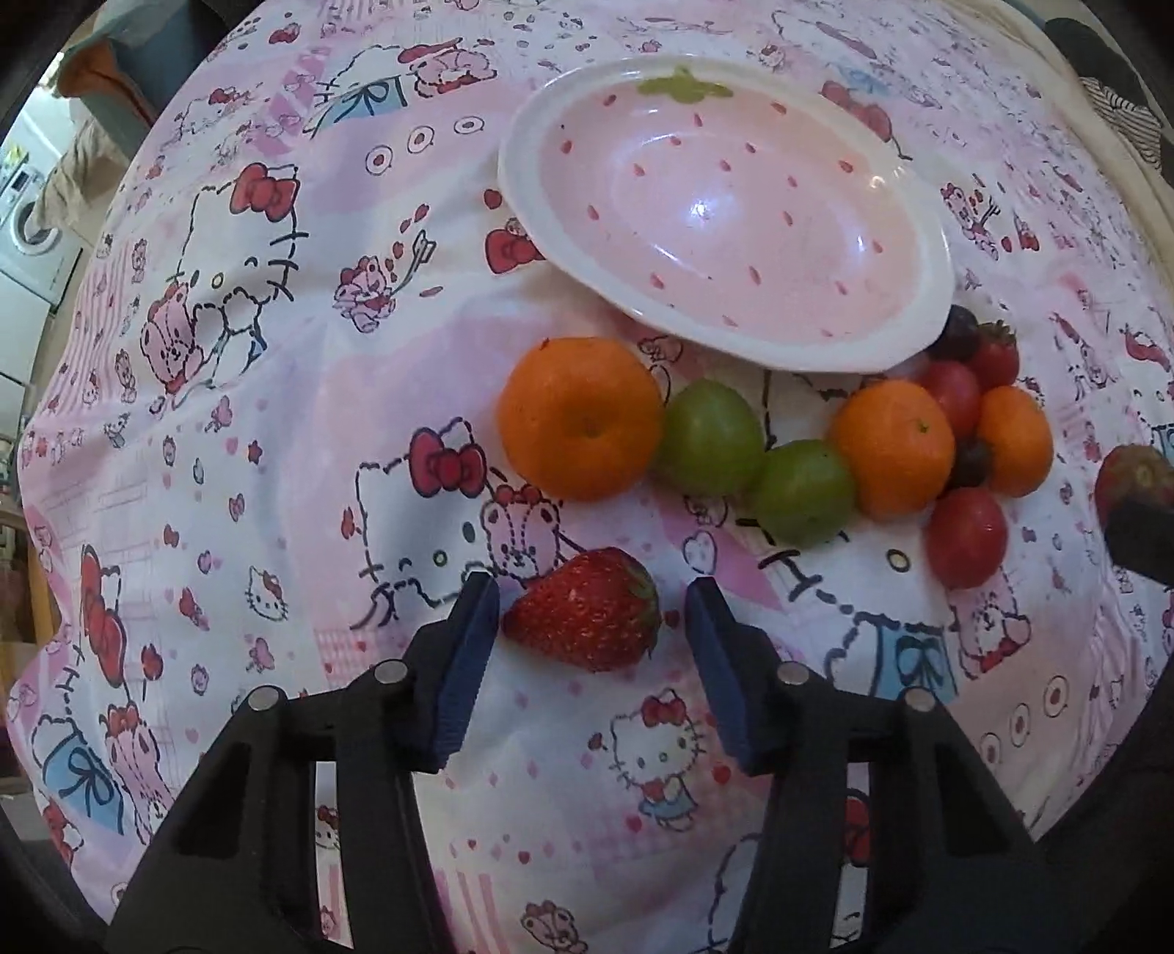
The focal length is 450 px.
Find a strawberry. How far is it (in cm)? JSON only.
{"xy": [584, 610], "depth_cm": 10.0}
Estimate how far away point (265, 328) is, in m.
0.141
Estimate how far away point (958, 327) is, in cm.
12.9
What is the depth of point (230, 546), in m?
0.113
